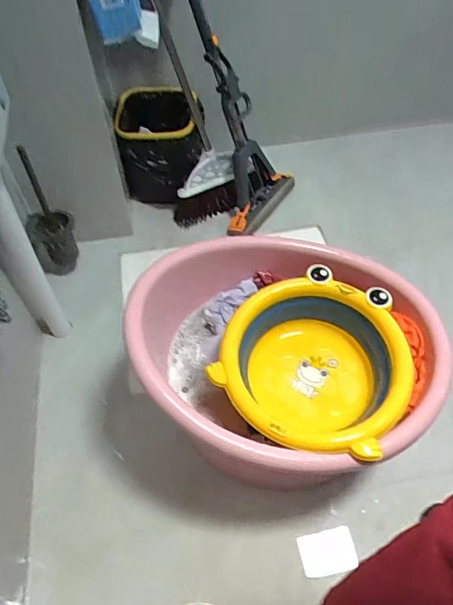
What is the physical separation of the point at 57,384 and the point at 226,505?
45.2 cm

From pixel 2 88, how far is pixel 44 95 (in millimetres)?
295

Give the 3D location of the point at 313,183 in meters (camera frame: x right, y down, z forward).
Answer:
(0.263, -0.362, 1.344)

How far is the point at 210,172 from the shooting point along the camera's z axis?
121.1 centimetres

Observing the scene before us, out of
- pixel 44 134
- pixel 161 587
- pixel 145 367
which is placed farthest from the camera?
pixel 44 134

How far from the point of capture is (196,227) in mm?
1295

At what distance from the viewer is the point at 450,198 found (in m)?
1.324

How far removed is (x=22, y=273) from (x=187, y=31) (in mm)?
626

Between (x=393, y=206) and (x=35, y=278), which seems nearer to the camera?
(x=35, y=278)

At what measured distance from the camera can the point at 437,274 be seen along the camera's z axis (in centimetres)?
134.2

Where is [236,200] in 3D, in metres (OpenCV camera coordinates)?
(0.029, -0.296, 1.282)

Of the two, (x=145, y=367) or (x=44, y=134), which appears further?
(x=44, y=134)

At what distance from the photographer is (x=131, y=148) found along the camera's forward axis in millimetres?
1138

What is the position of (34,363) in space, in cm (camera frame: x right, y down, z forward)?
(-43.7, 14.0, 100.8)

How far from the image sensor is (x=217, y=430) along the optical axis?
61.6 centimetres

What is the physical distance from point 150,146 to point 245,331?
24.76 inches

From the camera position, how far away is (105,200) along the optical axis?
3.936ft

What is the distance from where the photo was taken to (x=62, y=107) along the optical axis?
101.5cm

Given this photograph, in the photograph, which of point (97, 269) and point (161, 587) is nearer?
point (161, 587)

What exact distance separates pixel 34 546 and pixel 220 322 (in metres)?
0.541

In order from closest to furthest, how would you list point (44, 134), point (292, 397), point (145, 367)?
1. point (145, 367)
2. point (292, 397)
3. point (44, 134)

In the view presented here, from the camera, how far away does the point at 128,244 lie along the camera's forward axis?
1.269m

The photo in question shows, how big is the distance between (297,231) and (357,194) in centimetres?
27.5
